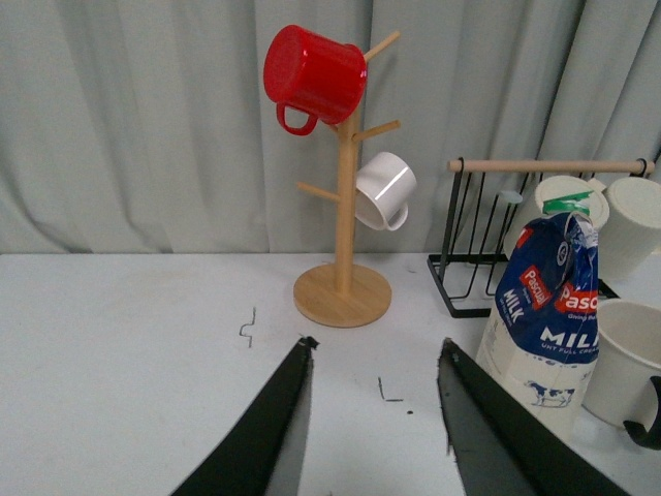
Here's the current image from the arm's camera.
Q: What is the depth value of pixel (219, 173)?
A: Around 53.1cm.
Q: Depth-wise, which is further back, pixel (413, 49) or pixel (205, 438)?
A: Pixel (413, 49).
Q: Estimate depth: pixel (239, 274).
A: Around 57.5cm.
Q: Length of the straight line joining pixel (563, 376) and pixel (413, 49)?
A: Around 35.8cm.
